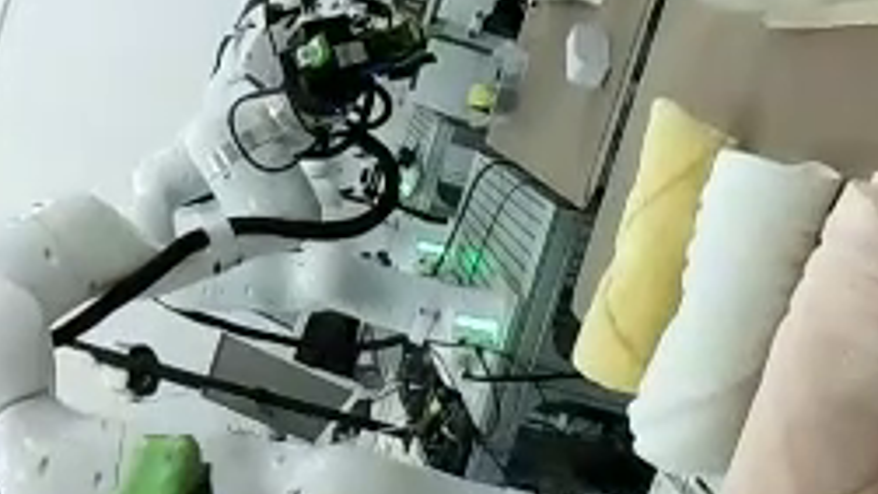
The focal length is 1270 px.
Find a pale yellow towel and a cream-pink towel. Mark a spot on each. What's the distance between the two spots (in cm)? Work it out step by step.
Pale yellow towel: pixel (648, 271), depth ≈ 96.3 cm
Cream-pink towel: pixel (865, 317), depth ≈ 62.1 cm
Gap in the image plane ≈ 9.6 cm
Depth gap = 96.3 − 62.1 = 34.2 cm
Distance = √(gap in the image plane² + depth gap²) = √(9.6² + 34.2²) = 35.5 cm
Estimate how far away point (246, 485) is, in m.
1.043
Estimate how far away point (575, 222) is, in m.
2.149
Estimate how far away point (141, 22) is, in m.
5.182
